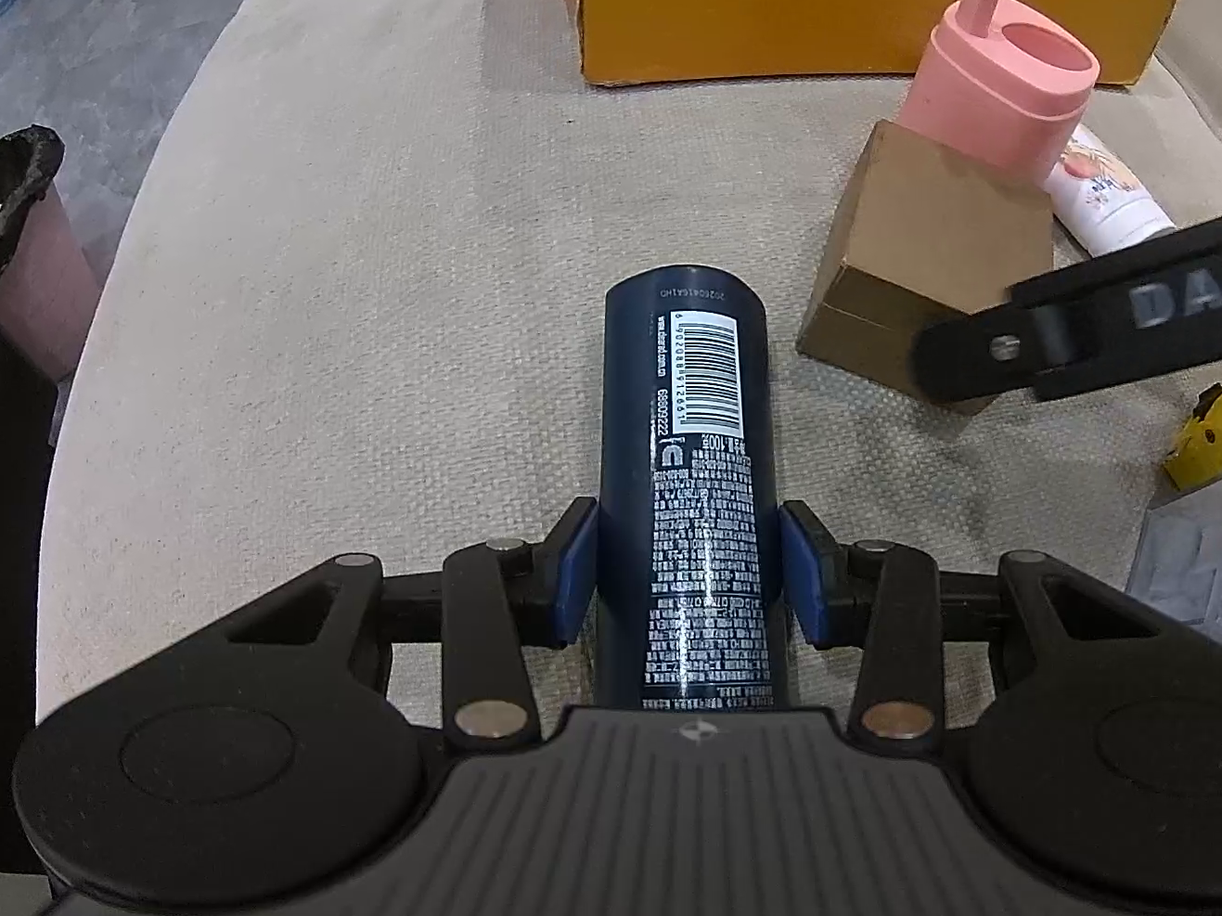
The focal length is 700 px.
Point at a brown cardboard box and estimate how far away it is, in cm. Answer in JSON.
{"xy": [925, 253], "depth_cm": 15.9}
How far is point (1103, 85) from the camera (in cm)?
31.2
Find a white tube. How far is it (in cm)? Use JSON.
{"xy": [1111, 198], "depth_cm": 21.5}
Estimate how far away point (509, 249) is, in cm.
20.4
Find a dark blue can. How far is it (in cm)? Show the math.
Position in the image: (690, 476)
Edges: (599, 492), (775, 485)
Size in pixels = √((775 − 599)² + (492 − 485)²) = 176 px
Real size ≈ 3.5 cm
Distance = focal length × real size / size in pixels = 700 × 3.5 / 176 = 13.9 cm
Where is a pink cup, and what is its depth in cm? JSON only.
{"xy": [999, 86], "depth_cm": 17.5}
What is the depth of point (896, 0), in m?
0.235
